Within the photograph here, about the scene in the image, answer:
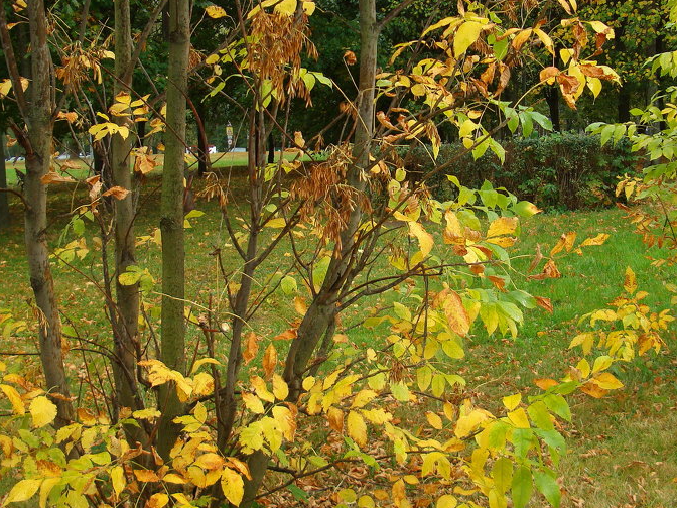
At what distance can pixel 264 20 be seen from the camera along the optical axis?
2.27m

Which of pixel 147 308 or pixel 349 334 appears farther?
pixel 349 334

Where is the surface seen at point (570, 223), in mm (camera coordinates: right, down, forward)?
(3971, -526, 12145)

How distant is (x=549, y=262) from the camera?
94.3 inches

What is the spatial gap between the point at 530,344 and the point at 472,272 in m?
4.51

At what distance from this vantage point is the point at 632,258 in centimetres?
884

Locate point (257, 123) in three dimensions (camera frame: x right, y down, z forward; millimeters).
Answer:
(-299, -488, 2747)

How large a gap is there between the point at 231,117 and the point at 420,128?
55.5 ft

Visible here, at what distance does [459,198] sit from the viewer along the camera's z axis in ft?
8.84

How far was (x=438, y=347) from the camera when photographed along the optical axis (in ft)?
8.63

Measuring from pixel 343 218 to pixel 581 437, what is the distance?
326cm

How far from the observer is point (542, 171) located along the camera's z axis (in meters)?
13.6

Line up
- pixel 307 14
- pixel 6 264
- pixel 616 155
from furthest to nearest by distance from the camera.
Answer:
pixel 616 155 > pixel 6 264 > pixel 307 14

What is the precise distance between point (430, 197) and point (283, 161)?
585mm

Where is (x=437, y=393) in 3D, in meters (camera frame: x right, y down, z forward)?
(0.38, 0.53, 2.76)

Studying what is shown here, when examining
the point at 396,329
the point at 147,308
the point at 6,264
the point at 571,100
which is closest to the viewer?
the point at 571,100

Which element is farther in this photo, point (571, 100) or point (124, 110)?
point (124, 110)

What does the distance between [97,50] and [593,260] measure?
7319 mm

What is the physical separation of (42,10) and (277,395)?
60.7 inches

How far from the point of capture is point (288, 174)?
2.64 meters

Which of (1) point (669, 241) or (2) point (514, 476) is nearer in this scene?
(2) point (514, 476)

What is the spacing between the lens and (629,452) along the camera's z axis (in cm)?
452

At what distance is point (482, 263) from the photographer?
7.62ft
